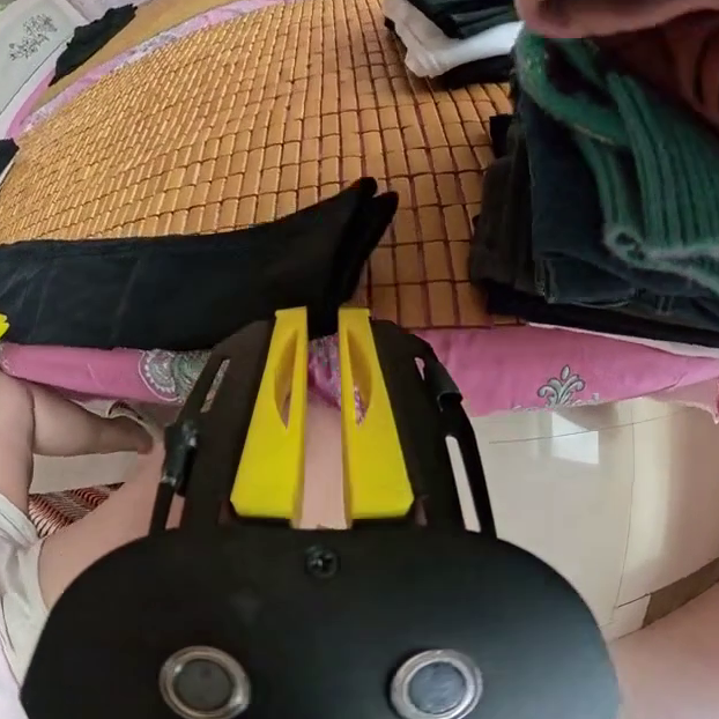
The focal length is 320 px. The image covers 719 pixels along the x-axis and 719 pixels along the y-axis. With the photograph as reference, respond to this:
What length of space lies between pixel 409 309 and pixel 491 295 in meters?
0.072

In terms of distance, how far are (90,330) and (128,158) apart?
334 mm

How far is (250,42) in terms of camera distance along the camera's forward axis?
0.435 meters

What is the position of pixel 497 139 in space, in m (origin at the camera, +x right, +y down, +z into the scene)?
(0.158, -0.231, 0.285)

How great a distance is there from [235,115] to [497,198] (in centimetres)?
41.2

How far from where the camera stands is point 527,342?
0.265 meters

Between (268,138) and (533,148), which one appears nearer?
(533,148)

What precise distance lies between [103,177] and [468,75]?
63.4 cm

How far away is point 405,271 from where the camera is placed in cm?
28.9

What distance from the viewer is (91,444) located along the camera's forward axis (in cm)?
64.0

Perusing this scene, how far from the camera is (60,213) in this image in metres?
0.413

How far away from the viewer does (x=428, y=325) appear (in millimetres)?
276

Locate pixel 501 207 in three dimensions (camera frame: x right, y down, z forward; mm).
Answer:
(116, -117, 229)

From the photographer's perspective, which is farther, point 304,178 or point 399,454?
point 304,178

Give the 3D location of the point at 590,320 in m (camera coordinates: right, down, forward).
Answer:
(0.184, -0.024, 0.223)

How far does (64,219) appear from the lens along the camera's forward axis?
1.331 feet

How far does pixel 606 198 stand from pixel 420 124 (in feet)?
0.906

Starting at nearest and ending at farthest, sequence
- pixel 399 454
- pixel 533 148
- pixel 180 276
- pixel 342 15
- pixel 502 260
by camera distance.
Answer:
pixel 399 454 < pixel 533 148 < pixel 502 260 < pixel 180 276 < pixel 342 15

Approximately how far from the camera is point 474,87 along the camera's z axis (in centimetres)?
32.1

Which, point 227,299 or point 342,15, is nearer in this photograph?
point 227,299

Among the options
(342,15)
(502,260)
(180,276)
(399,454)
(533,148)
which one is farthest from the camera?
(342,15)

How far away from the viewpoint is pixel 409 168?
1.021 feet

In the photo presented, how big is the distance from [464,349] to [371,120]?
11.72 inches
